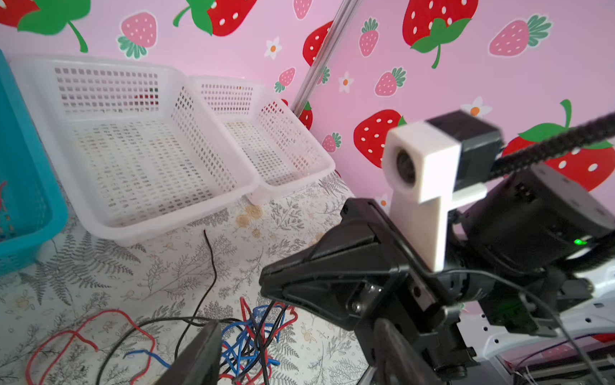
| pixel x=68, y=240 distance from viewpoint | 0.337 m. |
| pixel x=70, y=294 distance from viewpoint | 0.304 m. |
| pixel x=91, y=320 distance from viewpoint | 0.299 m. |
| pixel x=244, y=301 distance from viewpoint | 0.405 m. |
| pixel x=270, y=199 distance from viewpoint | 0.563 m. |
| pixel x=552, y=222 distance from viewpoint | 0.152 m. |
